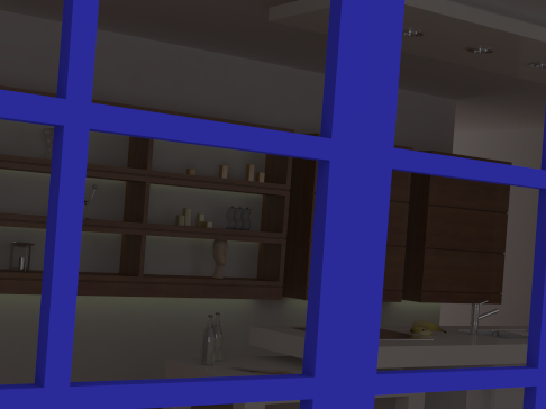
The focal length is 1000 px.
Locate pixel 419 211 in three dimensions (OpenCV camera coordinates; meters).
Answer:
(1.16, 0.06, 7.83)

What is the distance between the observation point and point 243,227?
23.0 ft

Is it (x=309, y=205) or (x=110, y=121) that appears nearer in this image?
(x=110, y=121)

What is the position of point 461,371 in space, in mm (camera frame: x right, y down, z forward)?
(298, 265, 1554)

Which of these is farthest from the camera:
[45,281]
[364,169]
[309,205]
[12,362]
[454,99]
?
[454,99]

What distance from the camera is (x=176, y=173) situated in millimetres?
6581

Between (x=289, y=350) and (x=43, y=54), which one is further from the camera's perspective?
(x=43, y=54)

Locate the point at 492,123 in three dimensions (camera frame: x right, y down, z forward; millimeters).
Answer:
(2174, -812, 9735)

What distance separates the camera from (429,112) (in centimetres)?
821

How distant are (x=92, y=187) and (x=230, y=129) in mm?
5236

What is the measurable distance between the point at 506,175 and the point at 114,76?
539 centimetres

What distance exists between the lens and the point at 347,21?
142cm

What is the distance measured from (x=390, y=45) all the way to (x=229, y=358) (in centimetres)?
363

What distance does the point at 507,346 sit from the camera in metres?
4.96

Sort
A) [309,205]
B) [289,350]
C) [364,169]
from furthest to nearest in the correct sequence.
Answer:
[309,205] → [289,350] → [364,169]

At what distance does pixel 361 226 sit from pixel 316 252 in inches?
3.1

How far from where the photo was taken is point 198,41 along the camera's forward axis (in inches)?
266

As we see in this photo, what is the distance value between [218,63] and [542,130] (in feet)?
13.2

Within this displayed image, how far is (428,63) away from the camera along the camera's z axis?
22.1 feet

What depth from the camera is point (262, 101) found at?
24.1 ft

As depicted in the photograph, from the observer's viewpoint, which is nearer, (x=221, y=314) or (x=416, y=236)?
(x=221, y=314)

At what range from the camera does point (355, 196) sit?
1433 mm

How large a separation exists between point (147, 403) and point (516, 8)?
4116 millimetres
